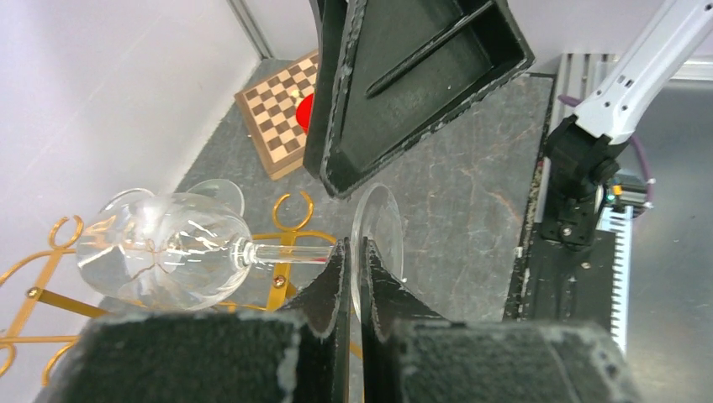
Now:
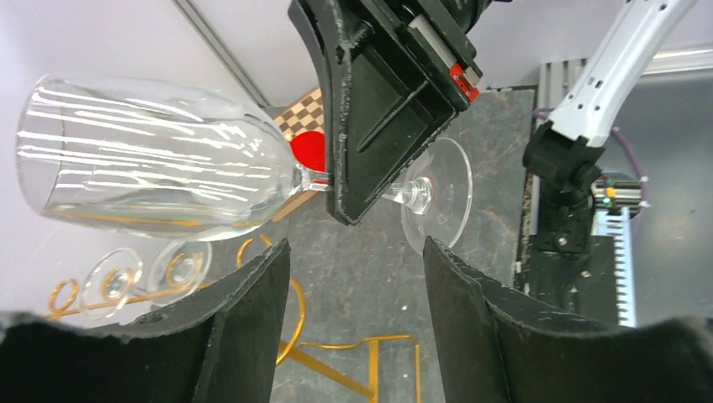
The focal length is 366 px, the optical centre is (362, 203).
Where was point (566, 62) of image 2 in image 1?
[587, 55]
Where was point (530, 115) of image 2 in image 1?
[547, 104]
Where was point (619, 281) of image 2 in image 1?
[616, 275]
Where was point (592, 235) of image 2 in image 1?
[596, 229]
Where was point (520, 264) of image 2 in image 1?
[521, 249]
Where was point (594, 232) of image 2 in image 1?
[598, 227]
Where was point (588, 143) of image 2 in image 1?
[611, 142]
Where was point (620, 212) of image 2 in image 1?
[623, 210]
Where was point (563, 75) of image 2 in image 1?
[584, 68]
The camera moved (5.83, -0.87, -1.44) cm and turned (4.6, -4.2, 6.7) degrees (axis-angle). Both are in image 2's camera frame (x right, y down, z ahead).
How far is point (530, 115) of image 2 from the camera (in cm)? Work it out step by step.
Same point in image 1: (547, 104)
Lens distortion: small
With the camera's turn undone = (547, 104) rotated by (-4.6, 4.2, -6.7) degrees = (566, 109)
Disparity in x = 566 − 530 = 36 px
Pixels from centre = 566 − 362 = 204 px
Depth = (focal length × move right − pixels from centre × move ahead) ÷ disparity = (366 × 5.83 − 204 × (-1.44)) ÷ 36 = (2133.78 − (-293.76)) ÷ 36 = 2427.54 ÷ 36 = 67.4 cm
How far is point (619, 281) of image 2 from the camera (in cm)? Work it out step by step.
Same point in image 1: (616, 275)
Lens distortion: small
With the camera's turn undone = (616, 275) rotated by (-4.6, 4.2, -6.7) degrees = (672, 277)
Disparity in x = 672 − 619 = 53 px
Pixels from centre = 672 − 362 = 310 px
Depth = (focal length × move right − pixels from centre × move ahead) ÷ disparity = (366 × 5.83 − 310 × (-1.44)) ÷ 53 = (2133.78 − (-446.4)) ÷ 53 = 2580.18 ÷ 53 = 48.7 cm
